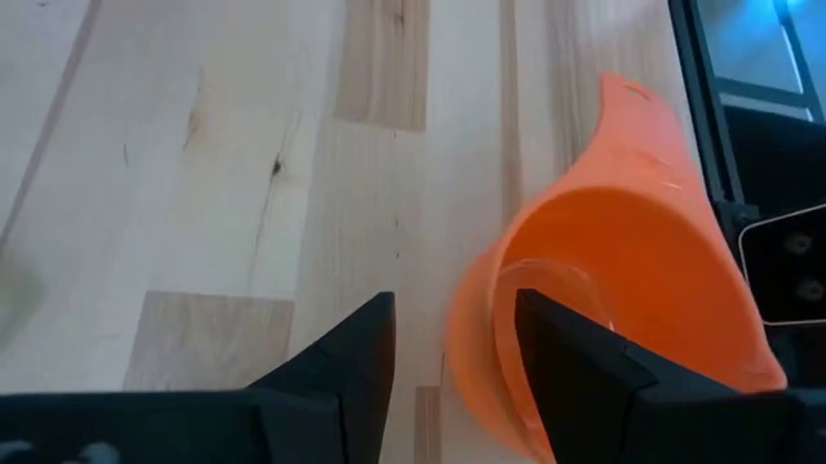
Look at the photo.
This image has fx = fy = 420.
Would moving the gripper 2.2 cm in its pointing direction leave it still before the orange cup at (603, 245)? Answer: yes
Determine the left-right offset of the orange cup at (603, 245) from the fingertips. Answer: right 0.057 m
